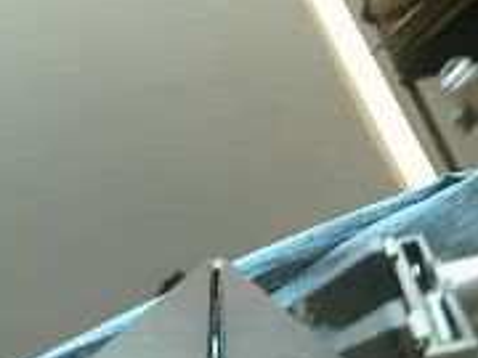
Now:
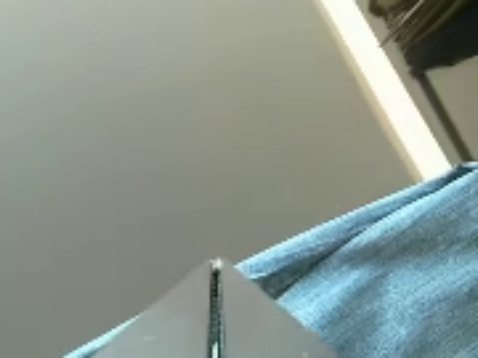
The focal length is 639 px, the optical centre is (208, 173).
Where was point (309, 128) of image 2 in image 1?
[300, 132]
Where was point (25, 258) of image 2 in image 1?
[12, 252]
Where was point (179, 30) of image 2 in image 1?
[174, 29]
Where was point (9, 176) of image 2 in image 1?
out of view
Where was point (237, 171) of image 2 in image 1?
[228, 172]
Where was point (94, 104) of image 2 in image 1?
[87, 100]
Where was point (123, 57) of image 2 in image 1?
[118, 53]
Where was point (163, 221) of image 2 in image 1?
[152, 219]
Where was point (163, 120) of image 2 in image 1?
[155, 119]
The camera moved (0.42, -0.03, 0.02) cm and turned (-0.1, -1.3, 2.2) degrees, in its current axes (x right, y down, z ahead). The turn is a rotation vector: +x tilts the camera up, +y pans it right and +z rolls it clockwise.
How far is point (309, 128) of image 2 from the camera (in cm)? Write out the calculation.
Same point in image 1: (300, 132)
Lens distortion: small
With the camera's turn undone = (300, 132) rotated by (0.1, 1.3, -2.2) degrees = (313, 127)
Parallax in x = 313 - 309 = 4 px, too small to triangulate
Estimated depth: about 60.8 cm
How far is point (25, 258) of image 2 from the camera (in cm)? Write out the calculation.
Same point in image 1: (12, 252)
Lens distortion: small
With the camera's turn undone = (12, 252) rotated by (0.1, 1.3, -2.2) degrees = (31, 257)
Parallax in x = 31 - 25 = 6 px, too small to triangulate
Estimated depth: about 49.0 cm
